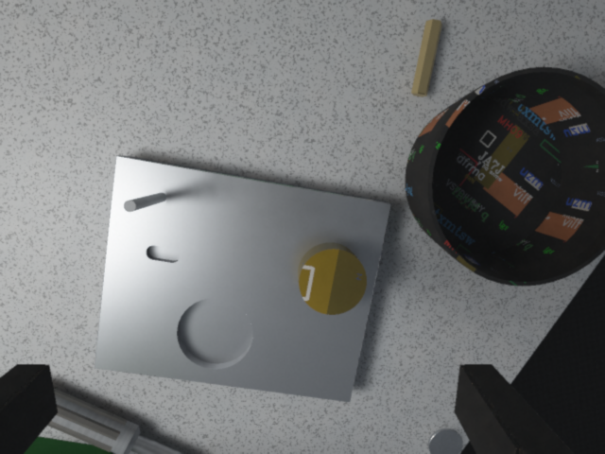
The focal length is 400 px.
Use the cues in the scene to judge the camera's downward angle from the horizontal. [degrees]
80°
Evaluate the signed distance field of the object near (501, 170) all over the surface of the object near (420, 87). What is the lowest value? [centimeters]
1.1 centimeters
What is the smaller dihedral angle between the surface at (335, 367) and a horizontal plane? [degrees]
0°
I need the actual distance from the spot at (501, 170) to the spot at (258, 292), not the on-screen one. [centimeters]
15.0 centimeters
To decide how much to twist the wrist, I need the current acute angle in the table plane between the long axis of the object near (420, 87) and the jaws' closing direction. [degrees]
81°
